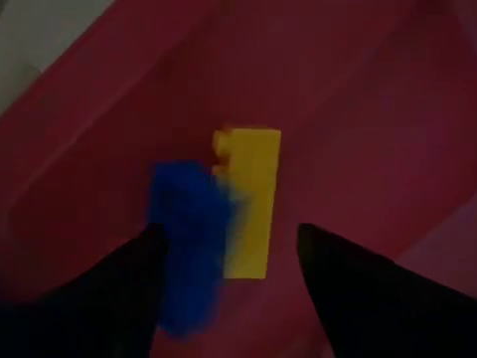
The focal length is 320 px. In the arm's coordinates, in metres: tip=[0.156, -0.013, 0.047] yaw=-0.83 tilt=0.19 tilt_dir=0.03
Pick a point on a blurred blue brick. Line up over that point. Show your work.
Blurred blue brick: pixel (189, 249)
Spot straight below the gripper: (235, 237)
Gap right in the image ≈ -0.016 m
Gap up in the image ≈ -0.003 m
Image right, in the arm's axes = (cos(yaw), sin(yaw)) = (cos(-0.83), sin(-0.83)) = (0.675, -0.738)
Image up, in the arm's axes = (-sin(yaw), cos(yaw)) = (0.738, 0.675)
Move = gap right × image right + gap up × image up = -0.016 × (0.675, -0.738) + (-0.003) × (0.738, 0.675) = (-0.013, 0.010) m
New position = tip + move = (0.156, -0.013) + (-0.013, 0.010) = (0.143, -0.003) m
Distance to move = √((-0.013)² + 0.010²) = 0.016 m
Already lined up (within 0.02 m)? 0.016 < 0.02, so yes
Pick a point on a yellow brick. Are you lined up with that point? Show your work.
Yellow brick: pixel (248, 199)
Spot straight below the gripper: (235, 237)
Gap right in the image ≈ 0.010 m
Gap up in the image ≈ 0.008 m
Image right, in the arm's axes = (cos(yaw), sin(yaw)) = (cos(-0.83), sin(-0.83)) = (0.675, -0.738)
Image up, in the arm's axes = (-sin(yaw), cos(yaw)) = (0.738, 0.675)
Move = gap right × image right + gap up × image up = 0.010 × (0.675, -0.738) + 0.008 × (0.738, 0.675) = (0.013, -0.002) m
New position = tip + move = (0.156, -0.013) + (0.013, -0.002) = (0.169, -0.015) m
Distance to move = √(0.013² + (-0.002)²) = 0.013 m
Lined up (within 0.02 m)? 0.013 < 0.02, so yes
